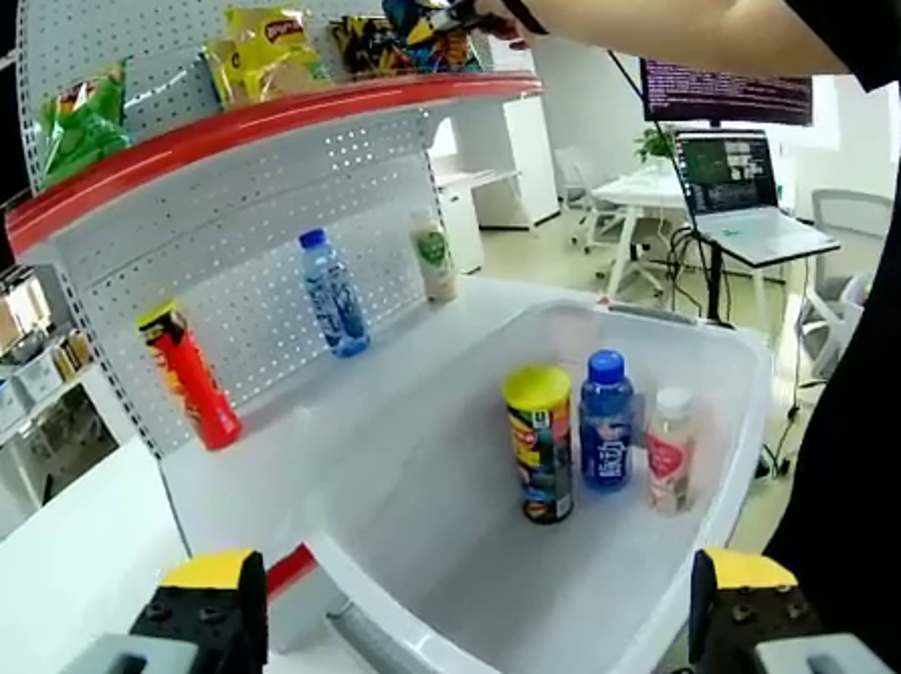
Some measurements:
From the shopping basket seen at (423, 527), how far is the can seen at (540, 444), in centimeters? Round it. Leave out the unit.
16

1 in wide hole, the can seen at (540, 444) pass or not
Nope

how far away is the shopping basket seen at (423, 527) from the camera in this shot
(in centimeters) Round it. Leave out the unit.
44

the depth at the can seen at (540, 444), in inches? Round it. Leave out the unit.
17

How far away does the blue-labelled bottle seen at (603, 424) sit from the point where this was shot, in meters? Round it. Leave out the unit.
0.46

